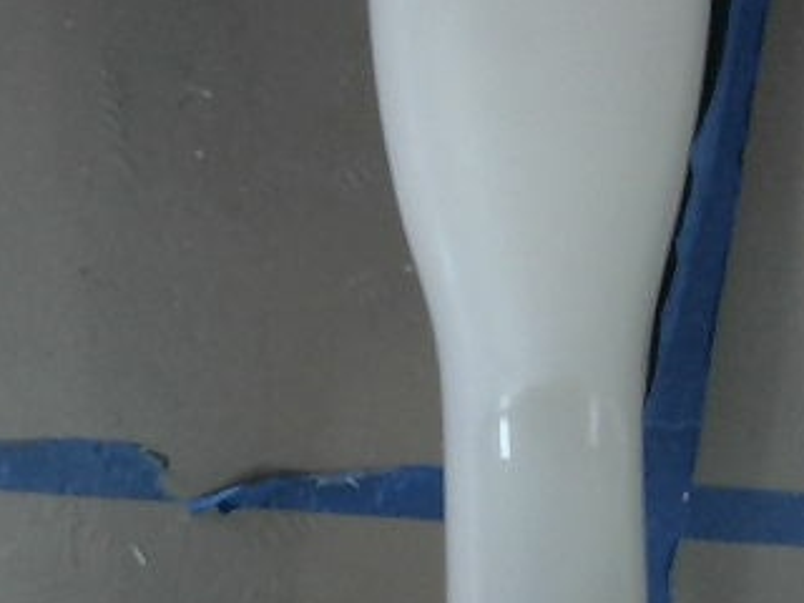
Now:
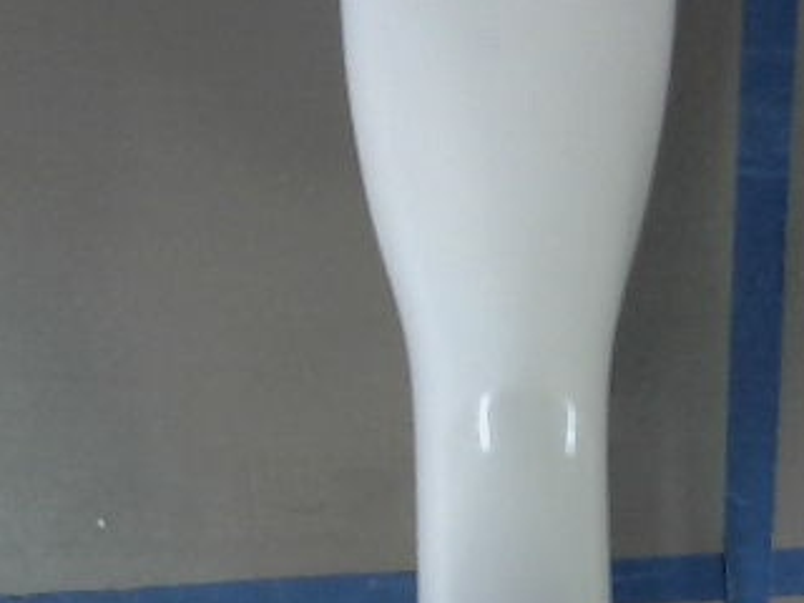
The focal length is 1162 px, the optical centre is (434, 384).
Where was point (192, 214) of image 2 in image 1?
out of view
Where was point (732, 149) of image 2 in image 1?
out of view
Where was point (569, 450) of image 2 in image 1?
moved
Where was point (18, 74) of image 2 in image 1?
out of view
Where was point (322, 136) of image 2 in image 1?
out of view
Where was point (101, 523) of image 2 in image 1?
out of view
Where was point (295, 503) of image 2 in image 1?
out of view
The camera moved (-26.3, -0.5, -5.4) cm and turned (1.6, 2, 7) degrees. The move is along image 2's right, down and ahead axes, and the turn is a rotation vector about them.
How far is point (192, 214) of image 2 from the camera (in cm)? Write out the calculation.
Same point in image 1: out of view, so can't triangulate
Depth ≈ 19.8 cm
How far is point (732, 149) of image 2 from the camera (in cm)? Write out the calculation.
Same point in image 1: out of view, so can't triangulate
Depth ≈ 20.6 cm
